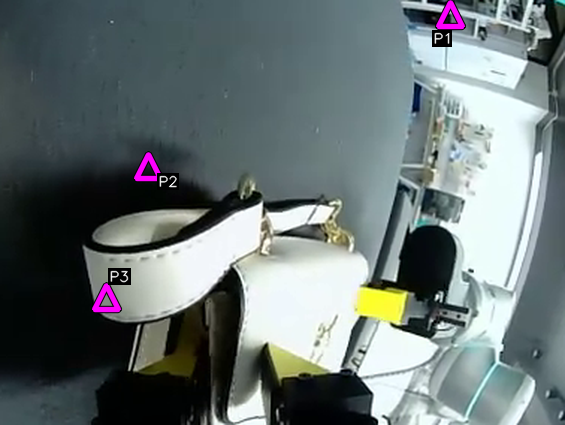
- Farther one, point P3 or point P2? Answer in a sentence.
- Point P2 is farther.
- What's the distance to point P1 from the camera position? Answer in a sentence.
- That's 266 centimetres.
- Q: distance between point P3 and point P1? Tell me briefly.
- 397 centimetres or so.
